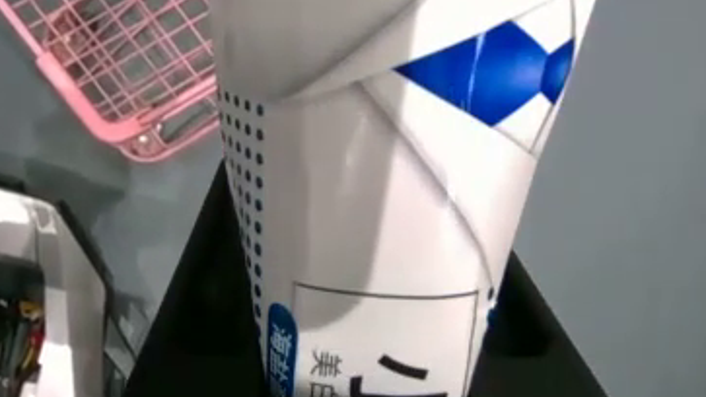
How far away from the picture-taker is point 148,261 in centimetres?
117.7

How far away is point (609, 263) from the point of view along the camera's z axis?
145.9 cm

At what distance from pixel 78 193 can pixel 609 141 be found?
109.4 cm

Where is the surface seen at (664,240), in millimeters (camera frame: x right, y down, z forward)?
(683, 92, 1492)

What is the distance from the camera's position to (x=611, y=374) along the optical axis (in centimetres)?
148.6

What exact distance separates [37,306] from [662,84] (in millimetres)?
1323

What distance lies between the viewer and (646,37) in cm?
143.2

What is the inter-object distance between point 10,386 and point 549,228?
3.512 ft

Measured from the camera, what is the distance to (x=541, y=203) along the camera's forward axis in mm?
1378

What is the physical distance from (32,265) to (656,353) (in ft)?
4.439

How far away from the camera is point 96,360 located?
91.2 cm

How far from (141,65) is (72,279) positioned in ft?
1.413

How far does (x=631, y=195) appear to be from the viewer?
144.8 centimetres

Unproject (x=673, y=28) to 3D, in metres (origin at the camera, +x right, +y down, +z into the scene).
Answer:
(0.689, -0.370, 1.449)

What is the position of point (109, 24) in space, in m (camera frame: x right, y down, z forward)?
(-0.430, -0.308, 1.074)

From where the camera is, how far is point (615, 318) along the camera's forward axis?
4.881 feet

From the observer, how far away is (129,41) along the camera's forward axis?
110.5cm

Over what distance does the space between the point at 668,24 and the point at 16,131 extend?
1.355 m
